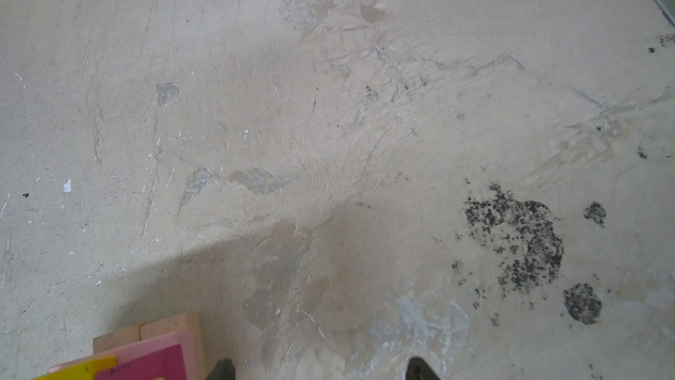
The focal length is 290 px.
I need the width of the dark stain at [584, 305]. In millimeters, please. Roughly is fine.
17
